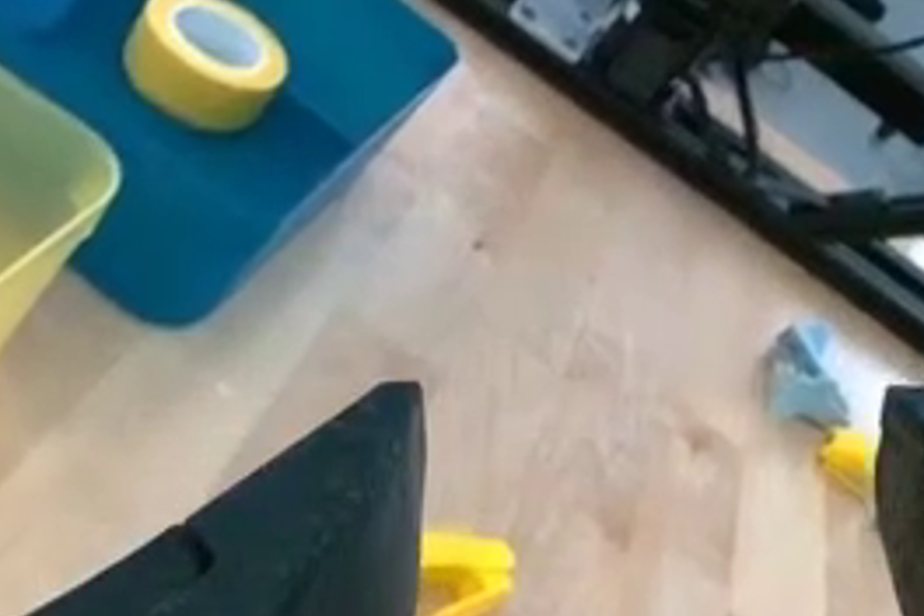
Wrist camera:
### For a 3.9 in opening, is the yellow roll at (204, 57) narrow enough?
Yes.

